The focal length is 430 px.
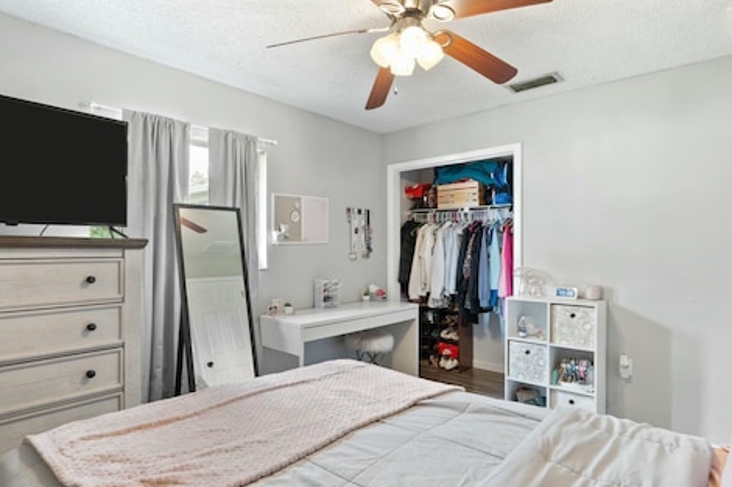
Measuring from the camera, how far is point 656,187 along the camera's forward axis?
2.89 meters

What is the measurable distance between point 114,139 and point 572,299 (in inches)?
118

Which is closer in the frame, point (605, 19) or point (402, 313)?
point (605, 19)

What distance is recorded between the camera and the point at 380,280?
14.3ft

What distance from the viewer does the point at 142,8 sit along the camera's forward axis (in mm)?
2065

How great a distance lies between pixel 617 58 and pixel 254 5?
218cm

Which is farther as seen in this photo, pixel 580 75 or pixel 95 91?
pixel 580 75

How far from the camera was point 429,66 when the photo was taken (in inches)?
71.9

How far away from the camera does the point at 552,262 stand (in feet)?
10.9

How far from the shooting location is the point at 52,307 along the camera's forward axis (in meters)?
1.81

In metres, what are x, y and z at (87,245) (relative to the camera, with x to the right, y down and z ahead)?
(-1.26, 0.01, 1.91)

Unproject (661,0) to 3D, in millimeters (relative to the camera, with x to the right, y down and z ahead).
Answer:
(1384, -1142, 2036)

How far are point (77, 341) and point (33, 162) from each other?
828 millimetres

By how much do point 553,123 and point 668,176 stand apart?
0.86 meters

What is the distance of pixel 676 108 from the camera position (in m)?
2.81

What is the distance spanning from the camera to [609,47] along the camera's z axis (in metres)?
2.53

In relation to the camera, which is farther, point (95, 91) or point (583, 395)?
point (583, 395)

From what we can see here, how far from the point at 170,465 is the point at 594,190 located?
123 inches

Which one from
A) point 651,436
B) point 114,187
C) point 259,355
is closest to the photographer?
point 651,436

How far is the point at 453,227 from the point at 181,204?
8.37ft

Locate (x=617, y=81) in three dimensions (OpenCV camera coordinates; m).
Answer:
(1.75, -1.13, 3.03)

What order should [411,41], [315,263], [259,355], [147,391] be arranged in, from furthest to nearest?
[315,263] > [259,355] > [147,391] > [411,41]

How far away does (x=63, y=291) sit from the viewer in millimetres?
1850
